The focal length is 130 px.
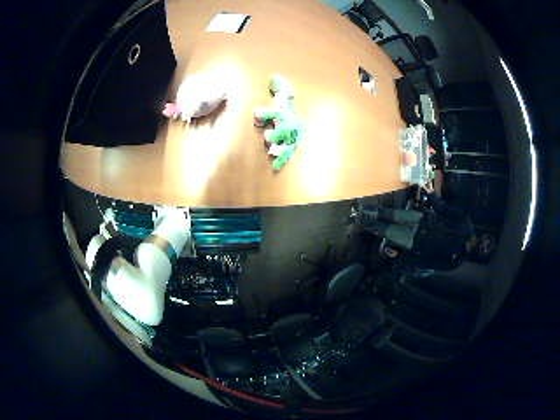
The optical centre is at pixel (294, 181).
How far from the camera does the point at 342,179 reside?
55.0cm

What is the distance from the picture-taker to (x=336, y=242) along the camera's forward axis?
1.732m

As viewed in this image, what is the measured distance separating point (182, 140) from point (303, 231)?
56.45 inches

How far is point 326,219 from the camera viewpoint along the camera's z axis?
5.211 ft

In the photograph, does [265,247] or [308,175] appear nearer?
[308,175]

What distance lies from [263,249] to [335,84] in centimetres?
148.7

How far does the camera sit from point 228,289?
0.437 m

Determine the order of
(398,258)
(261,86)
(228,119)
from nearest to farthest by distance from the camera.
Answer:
(228,119)
(261,86)
(398,258)

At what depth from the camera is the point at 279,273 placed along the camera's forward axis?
1358 millimetres

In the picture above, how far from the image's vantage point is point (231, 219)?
39.6 cm

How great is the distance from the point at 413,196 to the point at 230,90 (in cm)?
266.2

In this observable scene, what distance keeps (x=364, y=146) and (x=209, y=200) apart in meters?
0.702

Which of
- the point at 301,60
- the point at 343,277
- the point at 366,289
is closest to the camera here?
the point at 301,60

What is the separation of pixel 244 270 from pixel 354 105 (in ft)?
5.612

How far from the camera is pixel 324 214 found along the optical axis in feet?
5.136

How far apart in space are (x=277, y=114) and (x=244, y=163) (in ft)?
0.552

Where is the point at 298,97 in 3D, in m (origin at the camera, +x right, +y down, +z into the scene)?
(0.005, -0.293, 0.419)

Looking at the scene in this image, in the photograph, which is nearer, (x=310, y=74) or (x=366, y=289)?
(x=310, y=74)

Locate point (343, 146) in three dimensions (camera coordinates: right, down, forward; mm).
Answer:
(204, -142, 538)

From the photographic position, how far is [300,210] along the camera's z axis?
1.404 metres

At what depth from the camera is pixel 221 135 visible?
32.6 cm

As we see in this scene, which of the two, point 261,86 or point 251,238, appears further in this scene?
point 251,238

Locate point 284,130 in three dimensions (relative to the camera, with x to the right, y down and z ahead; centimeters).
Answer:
(-3.4, -13.1, 33.8)
